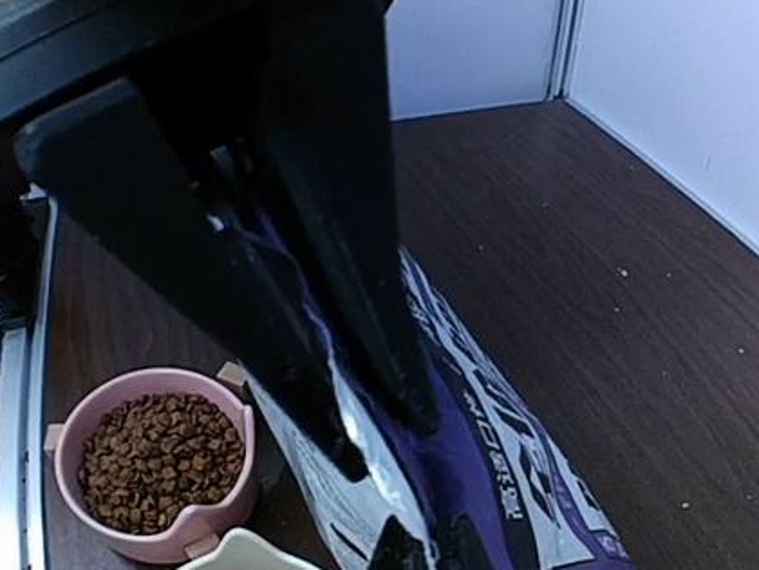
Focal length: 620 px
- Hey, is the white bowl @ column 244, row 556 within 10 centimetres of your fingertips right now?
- No
